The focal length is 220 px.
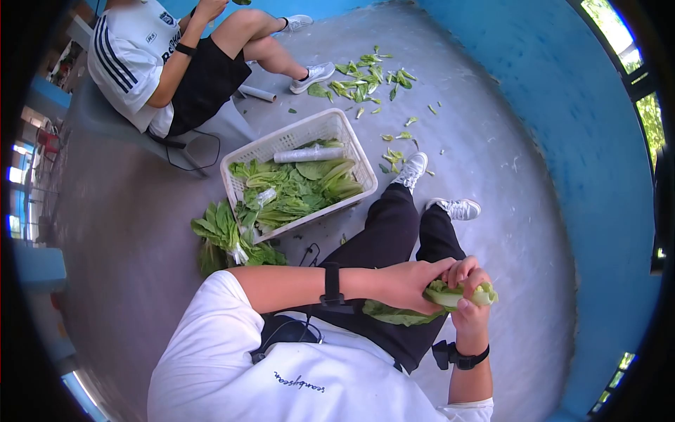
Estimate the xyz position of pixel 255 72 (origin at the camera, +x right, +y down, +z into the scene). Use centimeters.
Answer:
(-52.5, -78.9, 109.4)

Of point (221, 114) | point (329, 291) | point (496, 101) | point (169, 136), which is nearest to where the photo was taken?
point (329, 291)

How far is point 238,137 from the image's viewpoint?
2.839 ft

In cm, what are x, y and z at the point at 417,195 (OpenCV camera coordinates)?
(39.6, -2.4, 107.7)

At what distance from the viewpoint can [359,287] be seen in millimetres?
299

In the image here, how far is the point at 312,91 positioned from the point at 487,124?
45.58 inches

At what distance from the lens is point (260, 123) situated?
3.512 feet

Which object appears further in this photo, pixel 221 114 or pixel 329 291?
pixel 221 114

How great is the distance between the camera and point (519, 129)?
3.879ft

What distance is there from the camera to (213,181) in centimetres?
105.0

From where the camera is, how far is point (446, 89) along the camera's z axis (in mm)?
1144

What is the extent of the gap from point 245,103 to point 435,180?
3.753 ft

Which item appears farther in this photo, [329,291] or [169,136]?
[169,136]

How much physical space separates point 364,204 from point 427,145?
0.48 metres

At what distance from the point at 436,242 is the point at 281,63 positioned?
89.8 centimetres

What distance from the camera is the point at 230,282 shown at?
0.27 meters

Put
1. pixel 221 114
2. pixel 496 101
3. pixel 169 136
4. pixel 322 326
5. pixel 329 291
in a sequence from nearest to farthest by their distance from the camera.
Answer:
pixel 329 291, pixel 322 326, pixel 169 136, pixel 221 114, pixel 496 101

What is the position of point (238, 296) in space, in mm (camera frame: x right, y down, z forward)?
(-148, 139, 266)

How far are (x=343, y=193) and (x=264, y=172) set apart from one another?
14.34 inches

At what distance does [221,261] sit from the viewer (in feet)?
3.05

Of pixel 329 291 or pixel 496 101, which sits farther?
pixel 496 101

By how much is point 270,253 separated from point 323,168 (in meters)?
0.41

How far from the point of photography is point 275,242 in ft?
3.33
